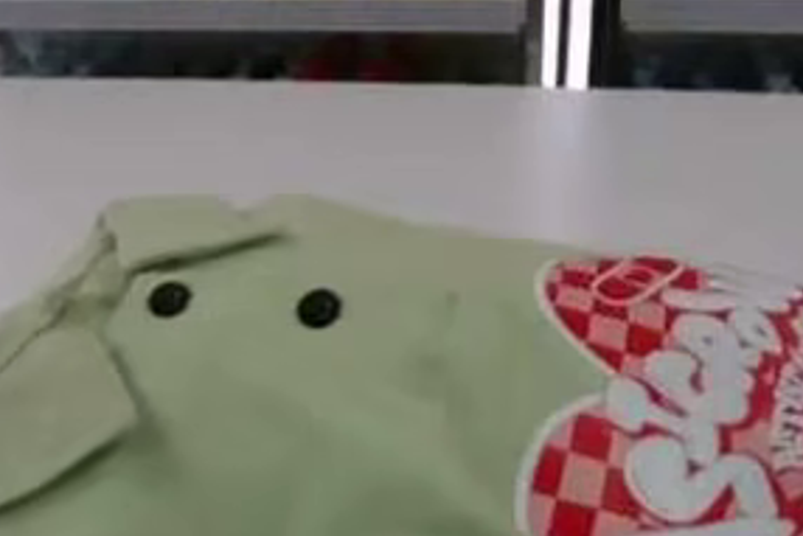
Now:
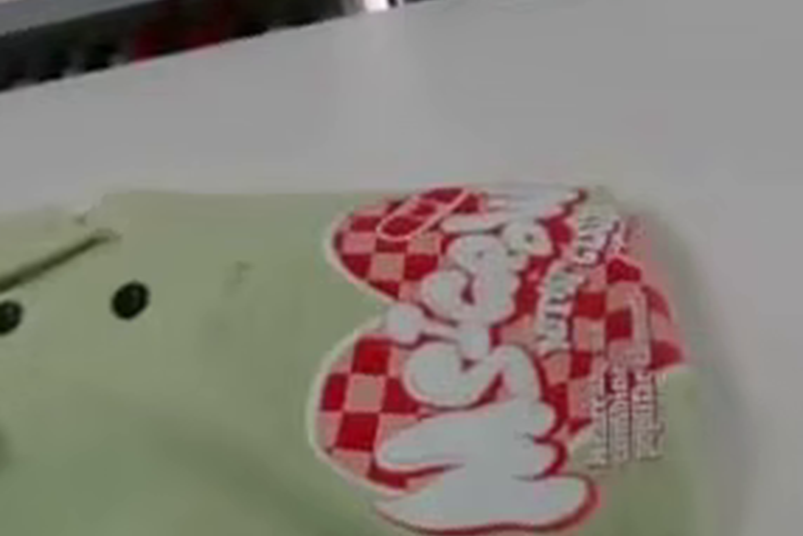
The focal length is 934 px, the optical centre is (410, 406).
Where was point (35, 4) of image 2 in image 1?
[218, 8]
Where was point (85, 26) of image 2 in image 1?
[259, 41]
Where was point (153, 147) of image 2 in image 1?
[339, 175]
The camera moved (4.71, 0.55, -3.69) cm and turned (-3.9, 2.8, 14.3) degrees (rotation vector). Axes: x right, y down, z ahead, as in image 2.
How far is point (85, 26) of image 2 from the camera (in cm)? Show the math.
Match in image 1: (259, 41)
Lens distortion: small
Without the rotation = (259, 41) rotated by (3.9, -2.8, -14.3) degrees = (110, 19)
Disparity in x = 110 − 85 = 25 px
Pixels from centre = 110 − 410 = -300 px
Depth = (focal length × move right − pixels from centre × move ahead) ÷ disparity = (934 × 4.71 − (-300) × (-3.69)) ÷ 25 = (4399.14 − 1107) ÷ 25 = 3292.14 ÷ 25 = 131.7 cm
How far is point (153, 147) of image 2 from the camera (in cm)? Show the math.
Match in image 1: (339, 175)
Lens distortion: small
Without the rotation = (339, 175) rotated by (3.9, -2.8, -14.3) degrees = (227, 136)
Disparity in x = 227 − 153 = 74 px
Pixels from centre = 227 − 410 = -183 px
Depth = (focal length × move right − pixels from centre × move ahead) ÷ disparity = (934 × 4.71 − (-183) × (-3.69)) ÷ 74 = (4399.14 − 675.27) ÷ 74 = 3723.87 ÷ 74 = 50.3 cm
